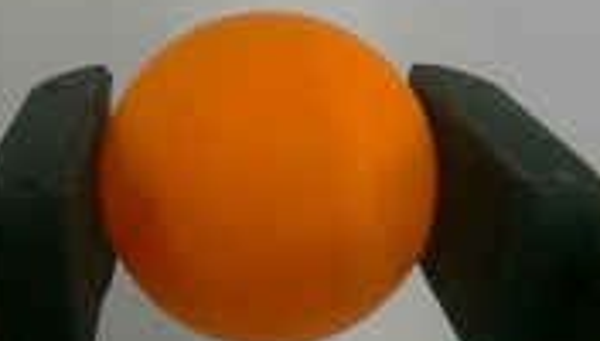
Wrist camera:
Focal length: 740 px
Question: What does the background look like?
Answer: A plain, light grey surface

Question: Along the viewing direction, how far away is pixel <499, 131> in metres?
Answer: 0.089 meters

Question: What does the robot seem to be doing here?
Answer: Gripping an orange ball

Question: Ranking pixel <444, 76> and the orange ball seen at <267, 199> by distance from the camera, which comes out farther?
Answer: Pixel <444, 76>

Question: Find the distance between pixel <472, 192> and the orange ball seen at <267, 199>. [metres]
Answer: 0.024 meters

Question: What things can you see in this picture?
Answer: An orange ball and two dark gripper fingers

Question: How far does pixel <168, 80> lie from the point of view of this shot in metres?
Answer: 0.091 meters

